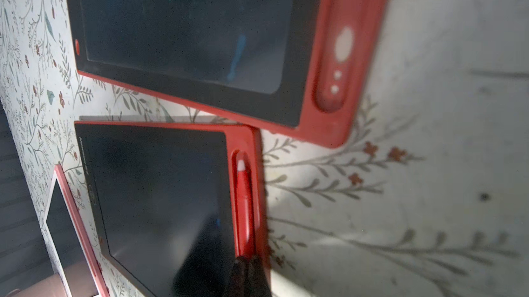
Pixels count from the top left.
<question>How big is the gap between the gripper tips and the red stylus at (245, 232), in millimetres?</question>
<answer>16</answer>
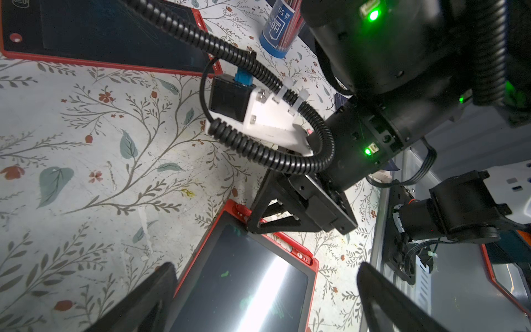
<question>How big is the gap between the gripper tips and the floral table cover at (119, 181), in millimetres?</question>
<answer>165</answer>
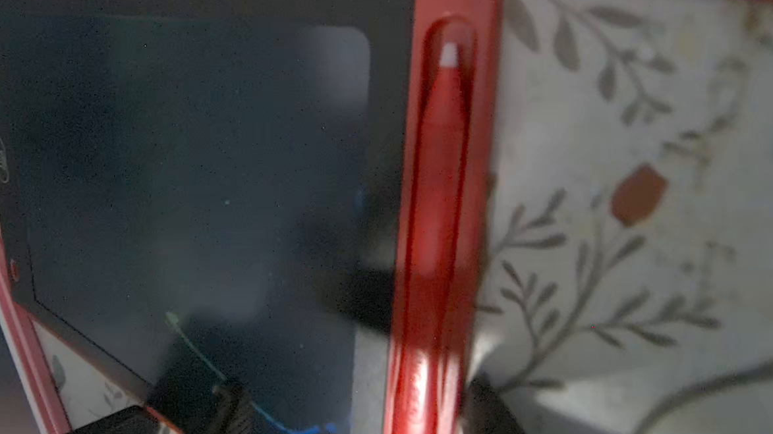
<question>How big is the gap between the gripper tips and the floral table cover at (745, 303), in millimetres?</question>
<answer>71</answer>
